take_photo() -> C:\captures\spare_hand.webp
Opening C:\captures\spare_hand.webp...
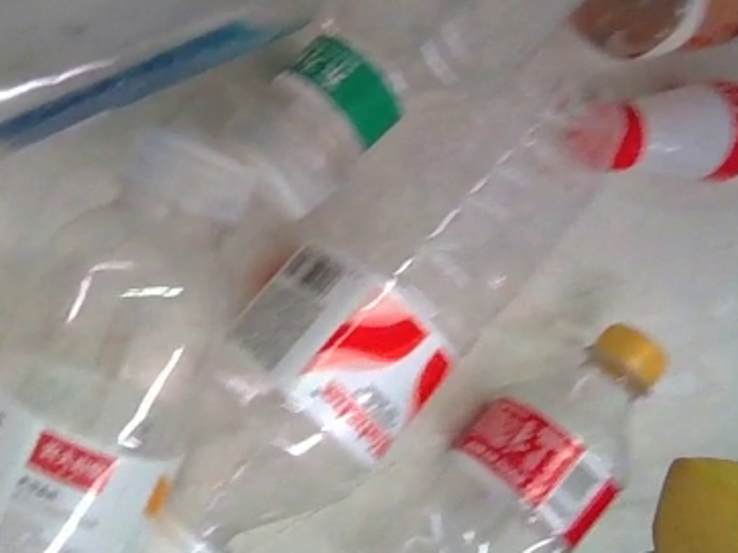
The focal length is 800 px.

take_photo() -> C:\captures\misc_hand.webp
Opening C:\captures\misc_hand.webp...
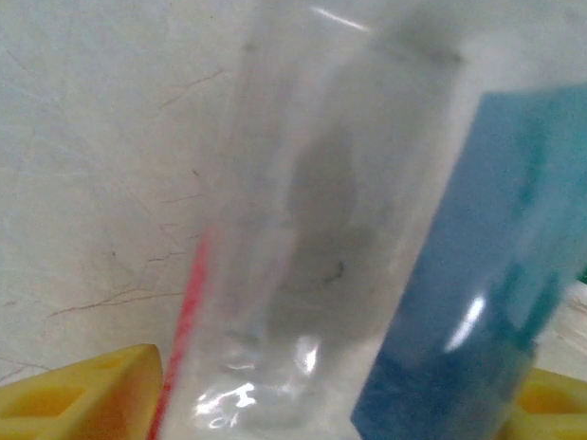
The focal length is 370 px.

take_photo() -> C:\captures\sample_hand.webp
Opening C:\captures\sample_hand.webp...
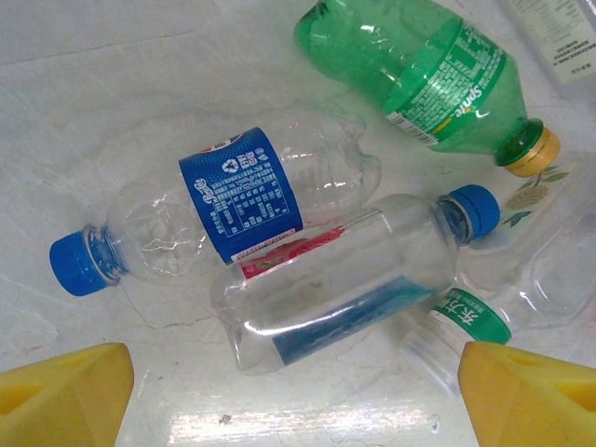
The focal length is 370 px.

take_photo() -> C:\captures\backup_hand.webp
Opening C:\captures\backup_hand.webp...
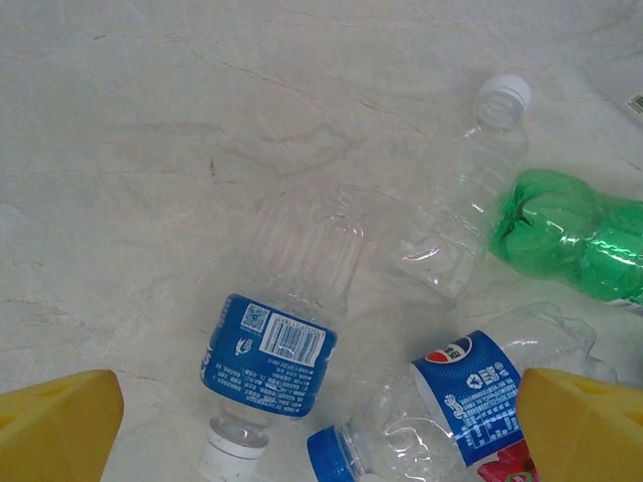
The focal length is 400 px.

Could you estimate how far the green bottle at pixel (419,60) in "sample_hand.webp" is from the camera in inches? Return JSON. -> {"value_in": 6.9}
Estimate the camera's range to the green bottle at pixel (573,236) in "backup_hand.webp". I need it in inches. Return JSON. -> {"value_in": 8.1}
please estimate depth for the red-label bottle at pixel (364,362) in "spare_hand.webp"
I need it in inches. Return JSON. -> {"value_in": 10.2}
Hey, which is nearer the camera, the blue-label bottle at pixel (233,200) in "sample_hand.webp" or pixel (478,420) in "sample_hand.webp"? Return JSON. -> {"value": "pixel (478,420) in \"sample_hand.webp\""}
